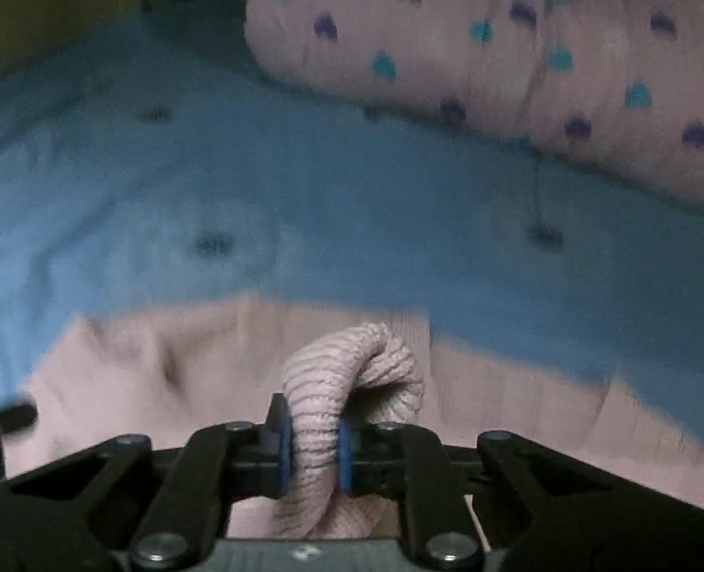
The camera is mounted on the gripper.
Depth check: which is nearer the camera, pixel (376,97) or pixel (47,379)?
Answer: Pixel (47,379)
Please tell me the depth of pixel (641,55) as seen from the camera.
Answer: 53.7 cm
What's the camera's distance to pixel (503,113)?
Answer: 66.6 cm
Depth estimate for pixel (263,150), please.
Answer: 62.5 cm
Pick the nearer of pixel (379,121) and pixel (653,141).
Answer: Pixel (653,141)
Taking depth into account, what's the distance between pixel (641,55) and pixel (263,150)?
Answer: 54.0 cm
